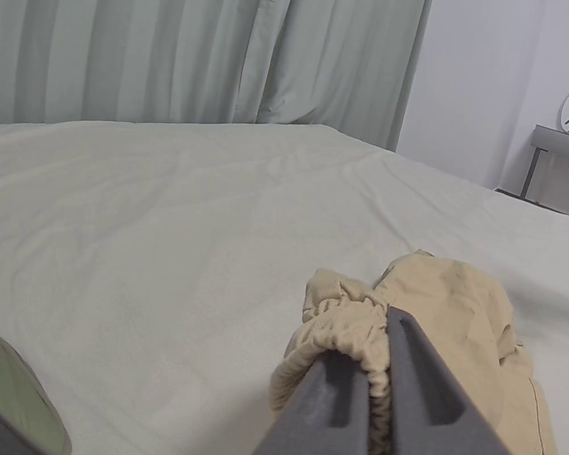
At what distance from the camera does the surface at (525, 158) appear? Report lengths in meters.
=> 1.89
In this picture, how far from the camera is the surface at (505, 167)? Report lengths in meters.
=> 2.03
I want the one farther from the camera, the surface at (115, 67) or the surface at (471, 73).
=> surface at (471, 73)
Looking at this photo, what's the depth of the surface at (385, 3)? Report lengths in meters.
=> 1.38
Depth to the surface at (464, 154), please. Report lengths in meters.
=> 1.76
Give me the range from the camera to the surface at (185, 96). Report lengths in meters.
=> 1.13
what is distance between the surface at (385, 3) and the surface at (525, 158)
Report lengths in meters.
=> 1.77
